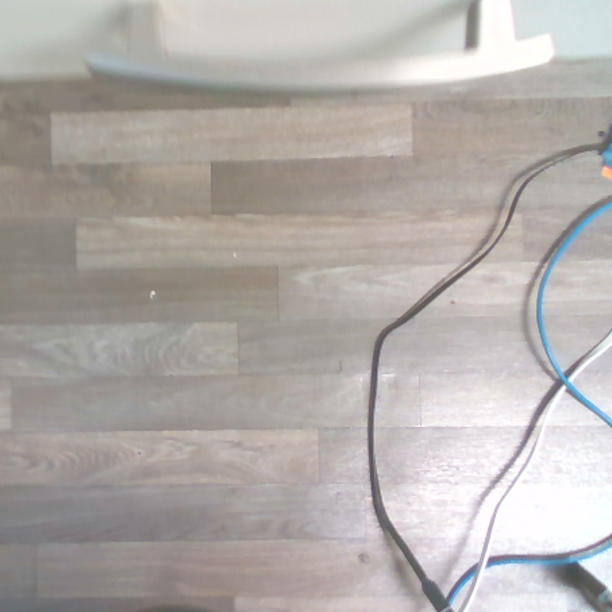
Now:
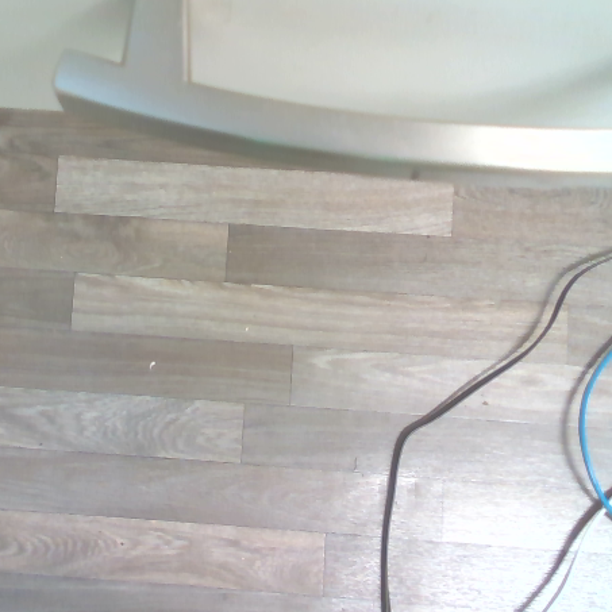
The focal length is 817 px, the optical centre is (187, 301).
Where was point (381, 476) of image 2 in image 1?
[364, 374]
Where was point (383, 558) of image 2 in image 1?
[369, 446]
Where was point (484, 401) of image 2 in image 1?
[451, 301]
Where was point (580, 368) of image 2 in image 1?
[536, 263]
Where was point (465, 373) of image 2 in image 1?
[433, 277]
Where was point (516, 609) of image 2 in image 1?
[491, 481]
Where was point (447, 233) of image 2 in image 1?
[409, 152]
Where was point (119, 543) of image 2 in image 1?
[137, 453]
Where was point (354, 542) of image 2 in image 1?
[344, 434]
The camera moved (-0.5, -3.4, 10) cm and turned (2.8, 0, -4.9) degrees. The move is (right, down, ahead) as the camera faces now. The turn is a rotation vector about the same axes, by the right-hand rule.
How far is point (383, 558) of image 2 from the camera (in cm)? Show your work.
In image 1: (369, 446)
Lens distortion: small
Without the rotation = (369, 446) rotated by (-2.8, 0, 4.9) degrees = (356, 503)
Parallax in y = 503 - 558 = -55 px
Pixels from centre = 503 - 301 = 202 px
Depth = (focal length · move down - pixels from centre · move ahead) / parallax = (817 · (-3.4) - 202 · 10) / (-55) = (-2777.8 - 2020) / (-55) = -4797.8 / (-55) = 87.2 cm
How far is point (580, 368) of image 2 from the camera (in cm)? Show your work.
In image 1: (536, 263)
Lens distortion: small
Without the rotation = (536, 263) rotated by (-2.8, 0, 4.9) degrees = (536, 333)
Parallax in x = 536 - 580 = -44 px
Pixels from centre = 536 - 187 = 349 px
Depth = (focal length · move right - pixels from centre · move ahead) / parallax = (817 · (-0.5) - 349 · 10) / (-44) = (-408.5 - 3490) / (-44) = -3898.5 / (-44) = 88.6 cm
